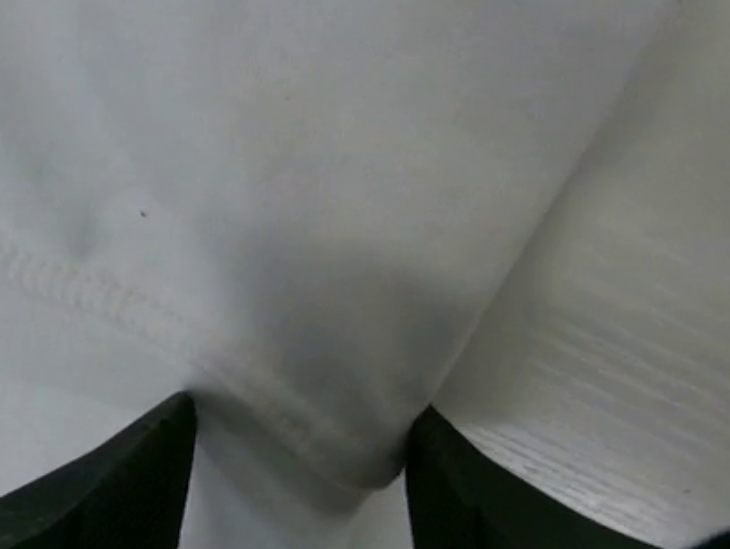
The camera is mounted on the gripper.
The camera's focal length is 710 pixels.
The additional distance from the camera to the point at (15, 316), beyond the point at (460, 92), is 21 mm.
The z-distance from the camera to the point at (729, 289) is 136 mm.
The point at (651, 241) sits 135 mm from the camera.
The distance from the camera to the point at (684, 365) is 141 mm.
